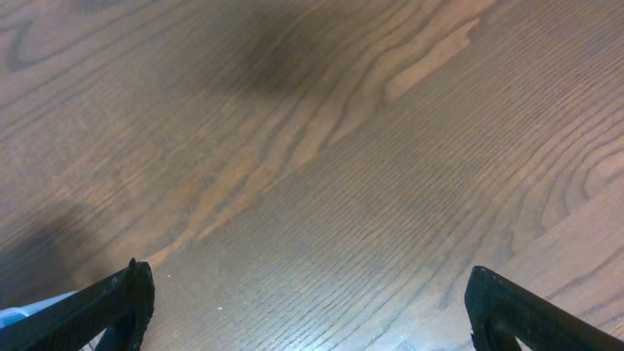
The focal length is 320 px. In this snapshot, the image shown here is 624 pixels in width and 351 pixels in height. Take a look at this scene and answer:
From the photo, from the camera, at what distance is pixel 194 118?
0.304m

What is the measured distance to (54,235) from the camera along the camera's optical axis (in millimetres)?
297

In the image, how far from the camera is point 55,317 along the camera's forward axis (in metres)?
0.063

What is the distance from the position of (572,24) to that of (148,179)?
433 mm

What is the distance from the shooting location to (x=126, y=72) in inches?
12.24

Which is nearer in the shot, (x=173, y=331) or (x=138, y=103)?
(x=173, y=331)

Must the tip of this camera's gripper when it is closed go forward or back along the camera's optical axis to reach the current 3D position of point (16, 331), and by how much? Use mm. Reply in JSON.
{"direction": "back", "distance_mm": 37}

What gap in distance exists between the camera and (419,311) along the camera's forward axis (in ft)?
0.917

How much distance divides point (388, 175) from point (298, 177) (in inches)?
3.26

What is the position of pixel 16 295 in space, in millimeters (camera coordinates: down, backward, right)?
(113, -292, -273)

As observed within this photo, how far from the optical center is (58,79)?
1.025 ft

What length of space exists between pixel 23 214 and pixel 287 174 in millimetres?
256

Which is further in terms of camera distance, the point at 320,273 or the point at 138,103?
the point at 138,103

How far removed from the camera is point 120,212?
0.297m

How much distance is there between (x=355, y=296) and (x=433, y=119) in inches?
7.03

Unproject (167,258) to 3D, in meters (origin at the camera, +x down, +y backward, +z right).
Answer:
(0.079, -0.292, -0.131)

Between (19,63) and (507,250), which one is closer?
(507,250)

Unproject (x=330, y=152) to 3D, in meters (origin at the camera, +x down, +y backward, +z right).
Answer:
(-0.020, -0.296, 0.020)

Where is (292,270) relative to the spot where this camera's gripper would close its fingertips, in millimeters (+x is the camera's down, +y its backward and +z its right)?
(53, -192, -14)

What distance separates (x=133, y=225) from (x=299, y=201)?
0.159m

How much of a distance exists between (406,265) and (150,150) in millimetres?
262

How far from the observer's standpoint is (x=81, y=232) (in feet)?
0.973

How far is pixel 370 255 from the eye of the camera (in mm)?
286

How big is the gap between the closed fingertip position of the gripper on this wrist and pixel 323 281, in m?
0.200

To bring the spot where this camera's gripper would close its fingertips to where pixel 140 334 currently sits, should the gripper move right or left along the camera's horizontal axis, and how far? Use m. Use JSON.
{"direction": "left", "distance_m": 0.048}
